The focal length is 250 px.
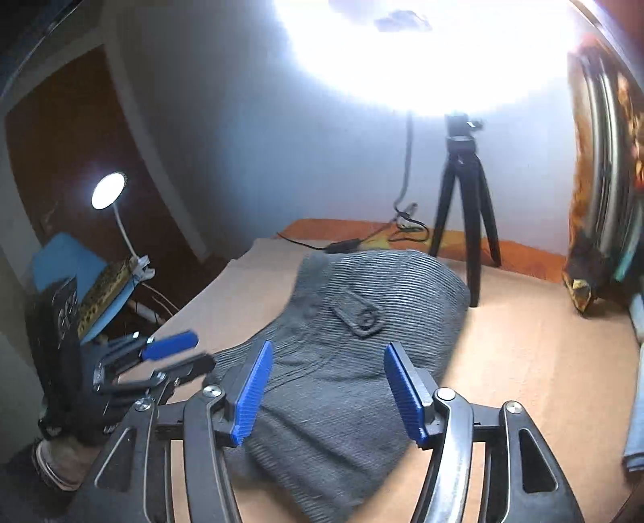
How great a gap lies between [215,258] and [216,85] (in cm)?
128.6

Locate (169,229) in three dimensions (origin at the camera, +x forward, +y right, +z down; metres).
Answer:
(1.399, -1.044, -0.337)

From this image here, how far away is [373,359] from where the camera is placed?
7.57 inches

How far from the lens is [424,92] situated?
0.171m

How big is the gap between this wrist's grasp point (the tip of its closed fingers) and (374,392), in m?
0.077

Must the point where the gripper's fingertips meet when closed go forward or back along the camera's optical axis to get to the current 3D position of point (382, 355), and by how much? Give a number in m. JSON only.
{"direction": "forward", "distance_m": 0.060}

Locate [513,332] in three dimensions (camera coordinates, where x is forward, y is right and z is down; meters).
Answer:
(0.200, 0.196, 0.054)

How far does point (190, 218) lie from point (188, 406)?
1.712 meters

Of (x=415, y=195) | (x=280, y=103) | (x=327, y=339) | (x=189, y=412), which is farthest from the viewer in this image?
(x=280, y=103)

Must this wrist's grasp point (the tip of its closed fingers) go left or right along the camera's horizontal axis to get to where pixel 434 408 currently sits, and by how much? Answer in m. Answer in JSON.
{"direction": "right", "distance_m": 0.036}

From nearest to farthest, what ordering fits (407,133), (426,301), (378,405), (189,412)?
1. (189,412)
2. (378,405)
3. (426,301)
4. (407,133)

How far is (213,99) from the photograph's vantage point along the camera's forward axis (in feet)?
1.785

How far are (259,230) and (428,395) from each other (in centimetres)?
88.7

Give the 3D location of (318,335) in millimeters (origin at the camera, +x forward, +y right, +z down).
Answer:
(238, -6, 54)

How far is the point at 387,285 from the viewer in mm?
220

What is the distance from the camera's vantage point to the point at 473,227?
8.46 inches

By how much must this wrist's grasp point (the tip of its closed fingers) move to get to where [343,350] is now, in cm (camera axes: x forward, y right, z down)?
(8.4, 1.5, 2.6)

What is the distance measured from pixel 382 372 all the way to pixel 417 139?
328 millimetres

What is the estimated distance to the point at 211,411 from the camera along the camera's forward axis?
0.066m

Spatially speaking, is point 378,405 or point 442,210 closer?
point 378,405

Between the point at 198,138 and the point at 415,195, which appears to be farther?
the point at 198,138

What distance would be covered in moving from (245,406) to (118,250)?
1.596m

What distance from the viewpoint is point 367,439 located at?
0.494 feet

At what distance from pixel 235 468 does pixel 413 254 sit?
0.807 feet

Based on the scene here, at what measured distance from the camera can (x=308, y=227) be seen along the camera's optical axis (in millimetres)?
581

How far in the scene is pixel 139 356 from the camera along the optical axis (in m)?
0.175

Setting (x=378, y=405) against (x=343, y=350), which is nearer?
(x=378, y=405)
